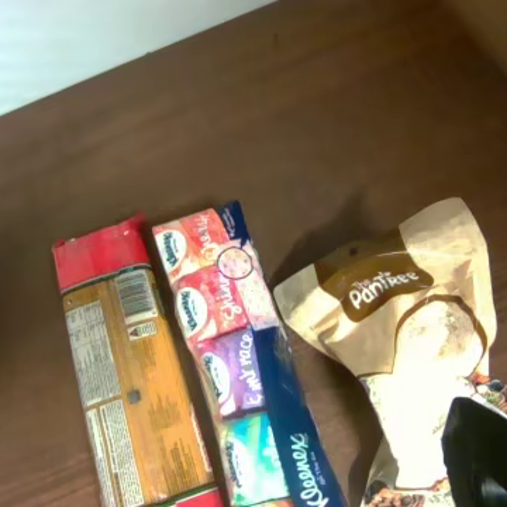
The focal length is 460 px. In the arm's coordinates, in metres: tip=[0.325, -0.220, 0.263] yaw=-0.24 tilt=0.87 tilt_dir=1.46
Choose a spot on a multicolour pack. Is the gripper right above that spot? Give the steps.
Multicolour pack: at (278, 469)
Going straight down, the gripper lands at: (271, 449)
Gap right in the image ~ 0.004 m
Gap up in the image ~ -0.011 m
Image right, in the arm's axes = (cos(yaw), sin(yaw)) = (cos(-0.24), sin(-0.24)) = (0.971, -0.238)
Image up, in the arm's axes = (-sin(yaw), cos(yaw)) = (0.238, 0.971)
Move = gap right * image right + gap up * image up = 0.004 * (0.971, -0.238) + (-0.011) * (0.238, 0.971) = (0.001, -0.012) m
Target = tip + move = (0.325, -0.220) + (0.001, -0.012) = (0.326, -0.232) m
Distance to move = sqrt(0.001**2 + (-0.012)**2) = 0.012 m
Lined up (within 0.02 m)? 0.012 < 0.02, so yes
